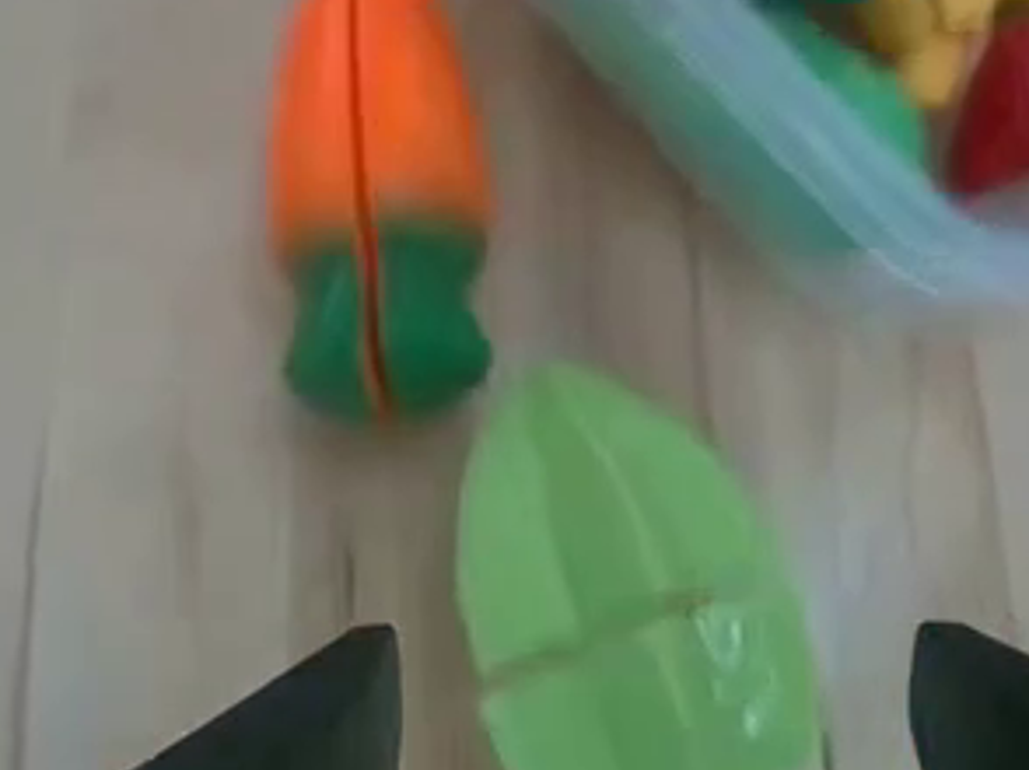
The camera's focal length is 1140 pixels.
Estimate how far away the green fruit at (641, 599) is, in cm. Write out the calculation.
Physical size ~ 5.0 cm
Edges: (469, 637), (783, 568)
Size in the image = sqrt((783 - 469)**2 + (637 - 568)**2) = 321 px
Distance from the camera = focal length * physical size / size in the image = 1140 * 5.0 / 321 = 17.8 cm
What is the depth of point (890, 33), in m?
0.215
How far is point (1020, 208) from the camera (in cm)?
23.1
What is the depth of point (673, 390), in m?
0.216
